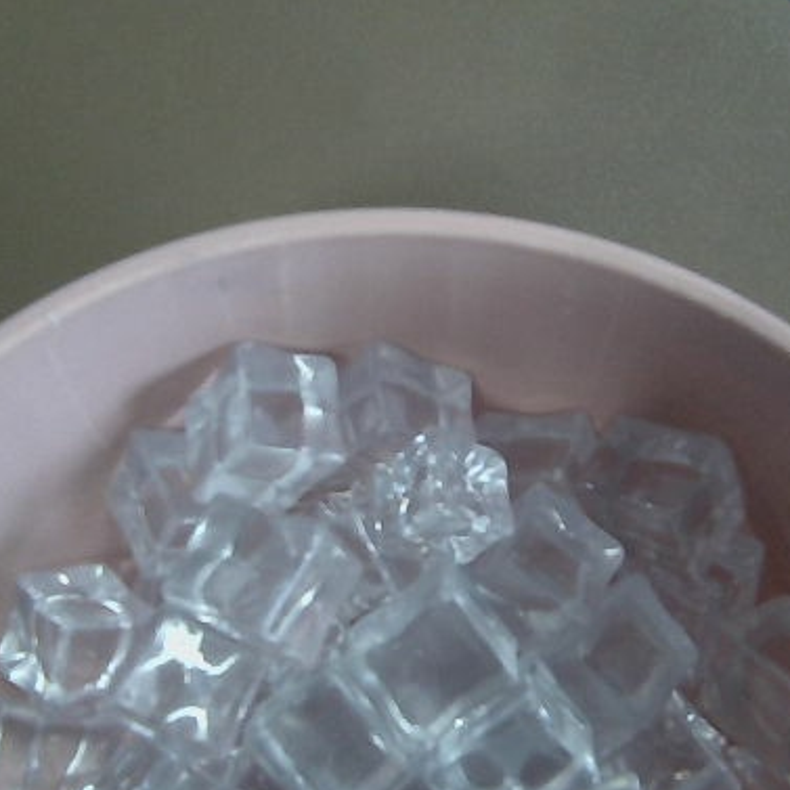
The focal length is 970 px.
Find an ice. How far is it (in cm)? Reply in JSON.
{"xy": [78, 619], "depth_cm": 17.9}
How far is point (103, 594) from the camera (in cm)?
18.1
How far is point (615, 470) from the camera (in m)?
0.184
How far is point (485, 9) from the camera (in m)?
0.228
